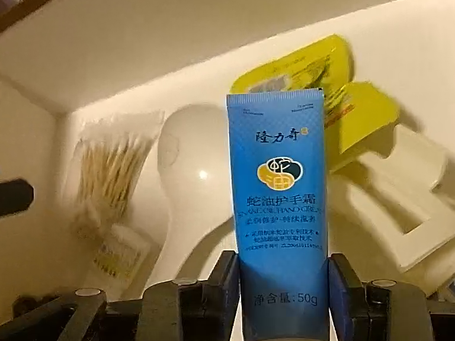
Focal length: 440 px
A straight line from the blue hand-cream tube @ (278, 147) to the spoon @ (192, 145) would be 13.3cm long.
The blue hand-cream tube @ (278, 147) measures 2.7cm across.
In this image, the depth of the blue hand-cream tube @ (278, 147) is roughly 13.2cm.
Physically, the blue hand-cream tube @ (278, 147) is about 7.4cm in length.
